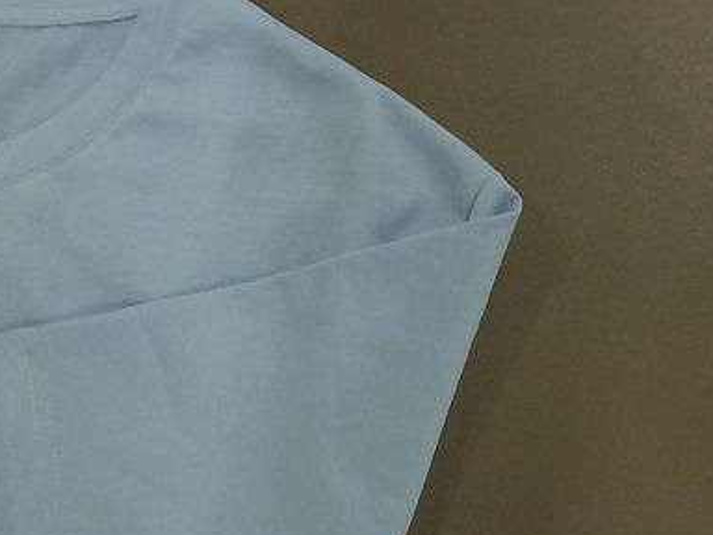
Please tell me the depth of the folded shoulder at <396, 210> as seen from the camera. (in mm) 318
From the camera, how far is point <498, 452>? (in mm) 301
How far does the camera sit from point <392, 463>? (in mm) 305
